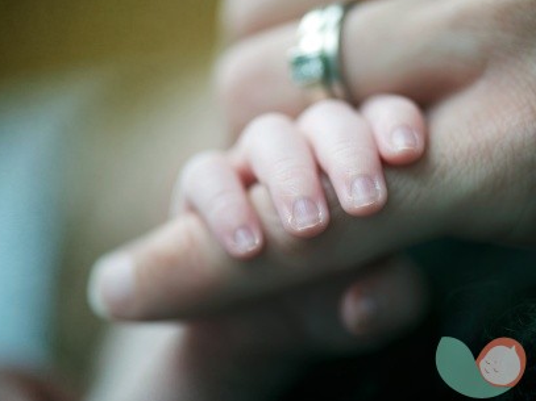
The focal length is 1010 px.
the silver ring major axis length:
19 millimeters
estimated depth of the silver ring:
207 millimeters
